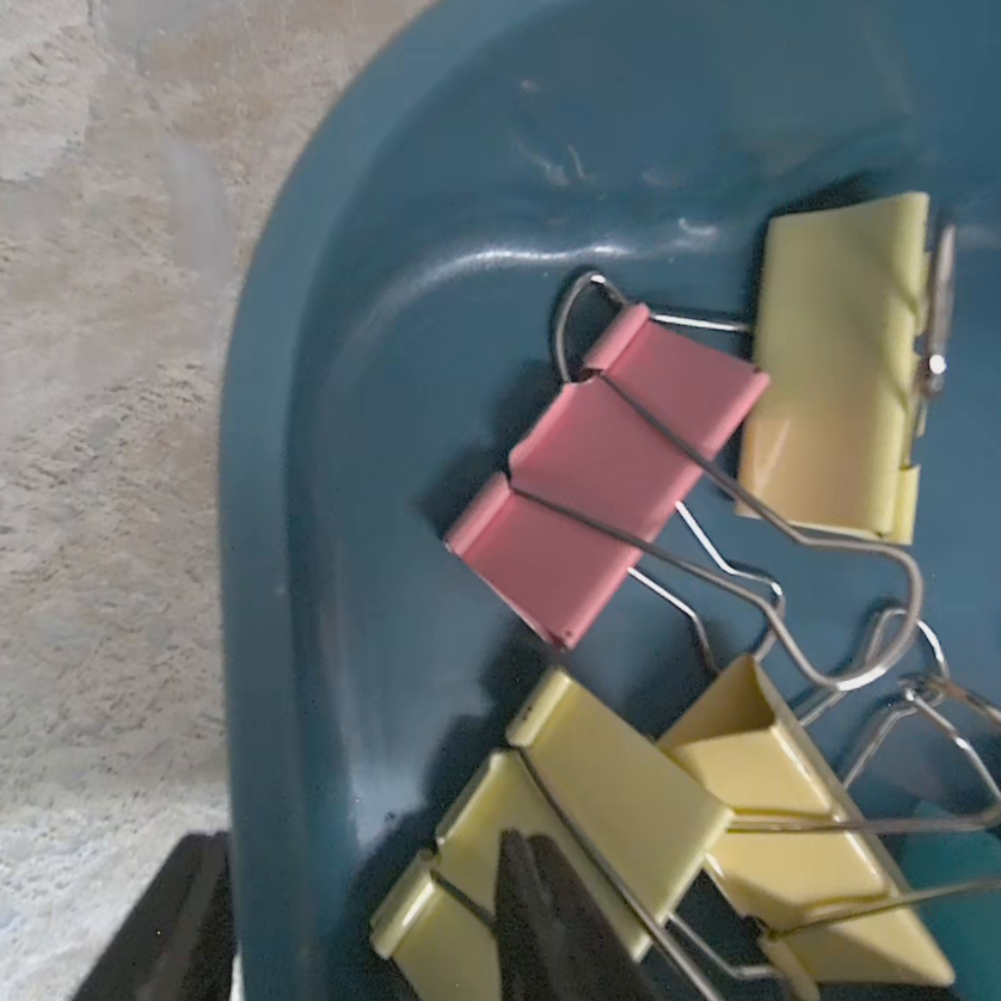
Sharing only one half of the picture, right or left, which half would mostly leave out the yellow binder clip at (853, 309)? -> left
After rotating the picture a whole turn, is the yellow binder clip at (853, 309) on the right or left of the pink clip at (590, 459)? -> right
